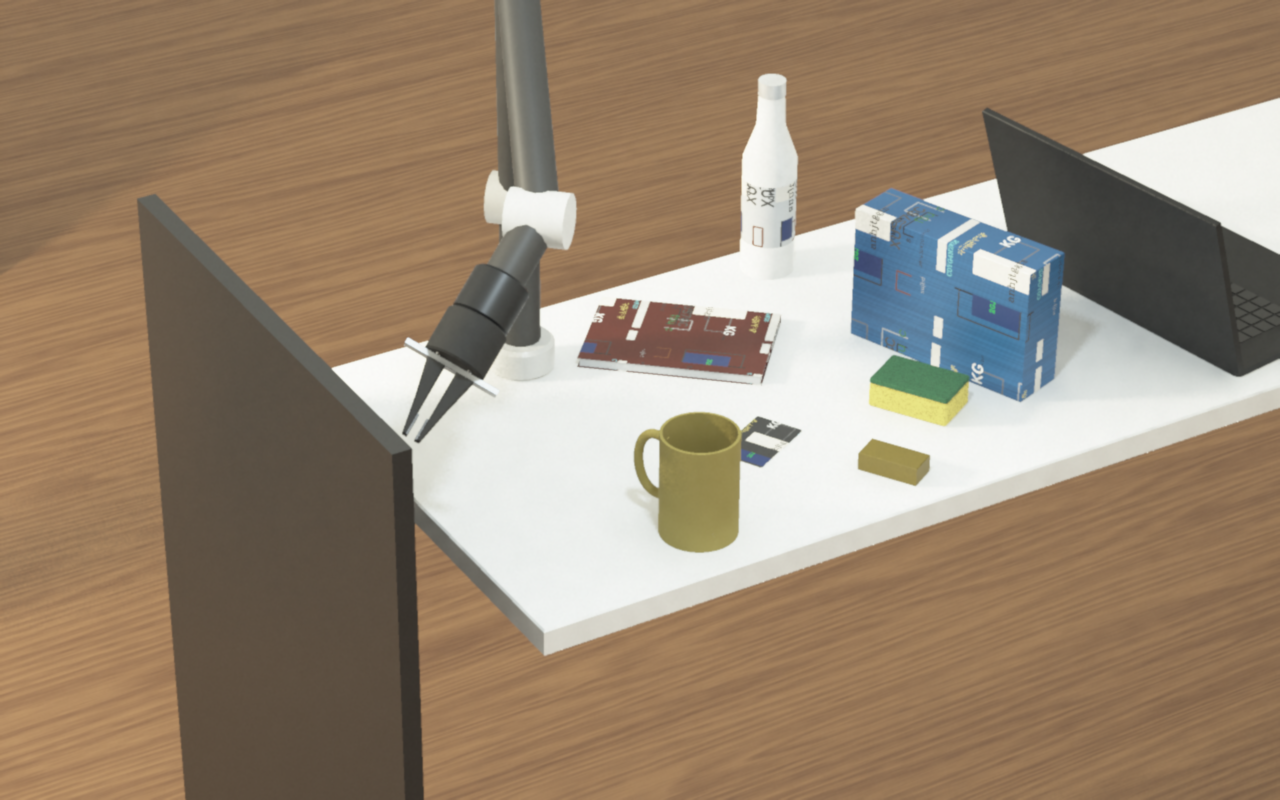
> Given the box @ (893, 462) and the surface at (482, 58), return the one farther from the camera.
The surface at (482, 58).
> Quick one: depth of the surface at (1051, 345) (metres)? Roughly is fine.
3.5 metres.
> how far away is the card @ (764, 440) from the camera in this shot
I need it in metres. Roughly is fine.
3.4 metres.
> Along the viewing direction, how far away is the surface at (484, 525) (metres)? Roughly is fine.
3.3 metres.
